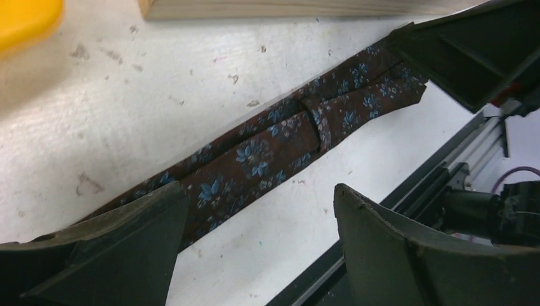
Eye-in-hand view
* **jaw tip to the yellow bin at (30,17) distance:** 11.3cm
* **the fabric at (237,168) ahead of fingertips along the tool axis:** 3.2cm
